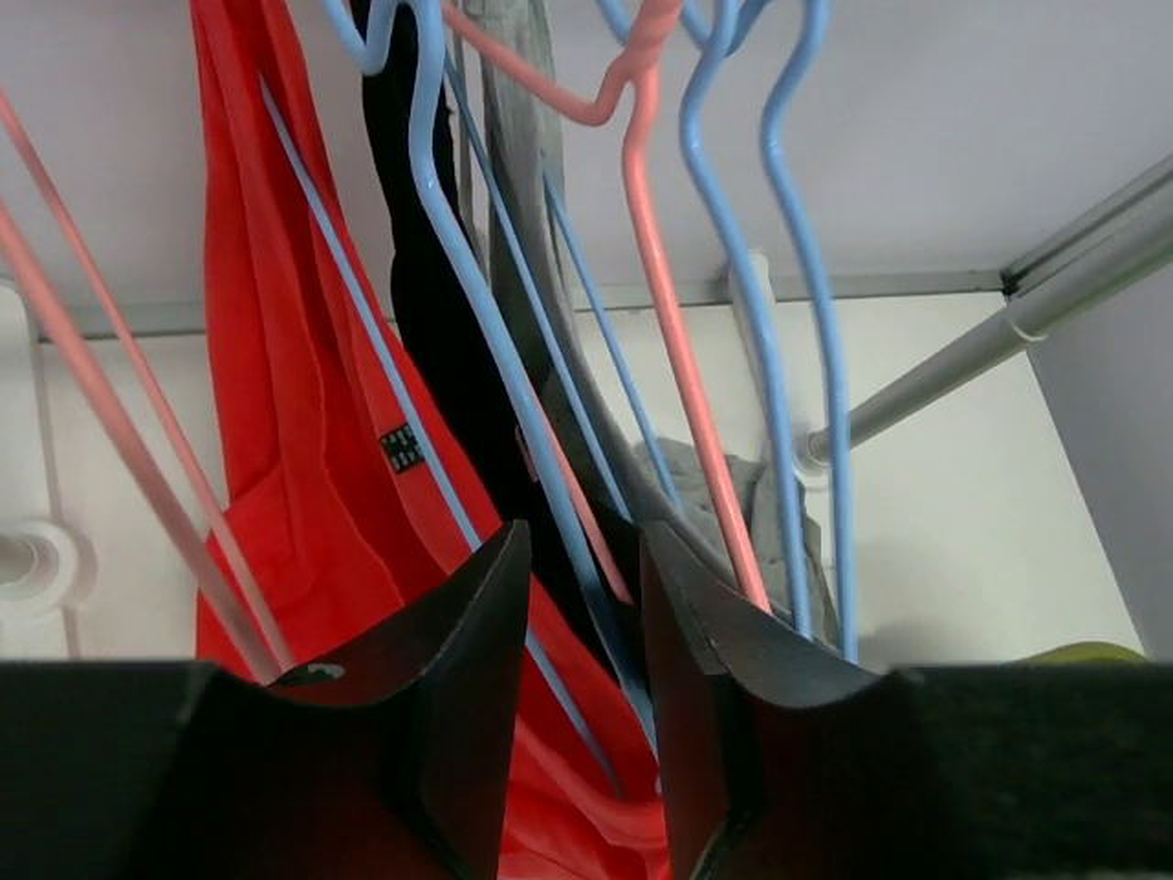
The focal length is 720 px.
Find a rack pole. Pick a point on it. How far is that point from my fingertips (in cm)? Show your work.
Where the fingertips would meet: pixel (582, 534), depth ≈ 14.9 cm
Rack pole: pixel (1139, 252), depth ≈ 29.1 cm
Ahead = object depth − fingertip depth = 29.1 − 14.9 = 14.2 cm
Right of the fingertips ≈ 22.6 cm
Down from the fingertips ≈ -9.9 cm
Distance = √(ahead² + right² + down²) = √(14.2² + 22.6² + (-9.9)²) = 28.5 cm
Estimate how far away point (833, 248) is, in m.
0.64
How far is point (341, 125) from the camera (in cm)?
38.5
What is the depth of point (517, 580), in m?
0.12
